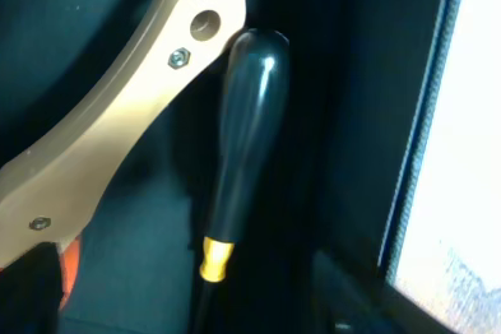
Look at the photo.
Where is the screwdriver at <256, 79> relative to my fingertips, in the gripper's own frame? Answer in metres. Right: 0.021 metres, up: 0.028 metres, forward: 0.049 metres.
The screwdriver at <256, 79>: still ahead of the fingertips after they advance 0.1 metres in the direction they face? Nope.
